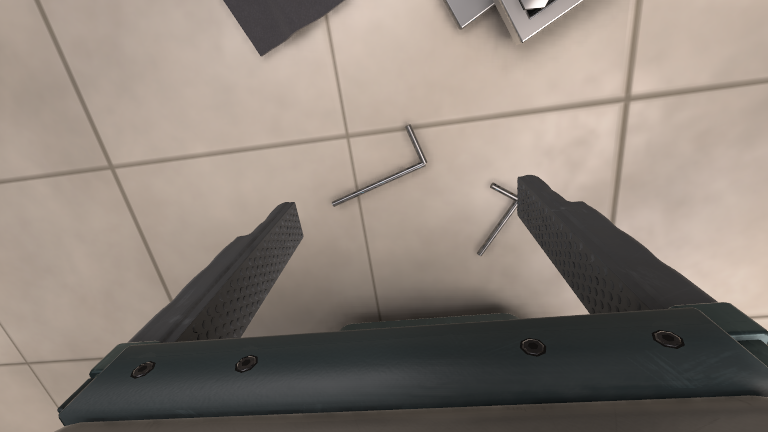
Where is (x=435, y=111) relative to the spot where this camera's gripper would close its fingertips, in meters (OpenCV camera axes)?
(0.048, -0.118, 0.202)

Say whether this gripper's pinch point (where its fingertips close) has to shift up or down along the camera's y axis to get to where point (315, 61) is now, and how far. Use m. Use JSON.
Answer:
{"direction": "up", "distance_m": 0.171}

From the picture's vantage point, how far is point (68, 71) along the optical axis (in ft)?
1.377

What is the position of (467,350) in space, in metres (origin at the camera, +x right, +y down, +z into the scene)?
(0.016, 0.027, 0.069)

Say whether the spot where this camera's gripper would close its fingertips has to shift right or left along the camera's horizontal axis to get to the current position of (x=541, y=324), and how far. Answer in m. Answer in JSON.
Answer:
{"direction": "right", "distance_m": 0.020}

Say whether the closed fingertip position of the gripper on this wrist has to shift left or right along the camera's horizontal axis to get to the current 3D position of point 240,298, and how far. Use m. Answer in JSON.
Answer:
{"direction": "left", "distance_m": 0.069}

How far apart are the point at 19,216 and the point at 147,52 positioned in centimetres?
32.9

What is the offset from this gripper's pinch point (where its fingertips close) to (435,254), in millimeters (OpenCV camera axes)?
(59, 58, 276)

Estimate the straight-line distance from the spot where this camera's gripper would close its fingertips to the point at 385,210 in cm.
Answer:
25.5

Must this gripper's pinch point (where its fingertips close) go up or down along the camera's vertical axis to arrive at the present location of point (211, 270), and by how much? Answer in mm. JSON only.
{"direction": "down", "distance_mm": 26}

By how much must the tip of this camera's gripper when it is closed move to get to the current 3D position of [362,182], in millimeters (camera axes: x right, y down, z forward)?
(-40, -38, 242)

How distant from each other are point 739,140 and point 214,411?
565 millimetres

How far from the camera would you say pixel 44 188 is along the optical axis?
0.483 m

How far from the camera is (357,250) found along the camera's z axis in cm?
48.9

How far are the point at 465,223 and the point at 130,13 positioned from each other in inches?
18.16

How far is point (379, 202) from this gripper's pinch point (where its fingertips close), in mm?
252

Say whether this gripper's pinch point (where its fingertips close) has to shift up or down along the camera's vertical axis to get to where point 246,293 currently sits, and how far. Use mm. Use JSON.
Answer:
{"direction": "down", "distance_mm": 37}

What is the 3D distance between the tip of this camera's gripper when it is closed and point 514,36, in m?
0.255

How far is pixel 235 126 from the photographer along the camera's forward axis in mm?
432

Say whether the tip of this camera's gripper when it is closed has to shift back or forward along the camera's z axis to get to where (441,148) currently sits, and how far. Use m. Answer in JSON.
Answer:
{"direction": "forward", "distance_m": 0.218}
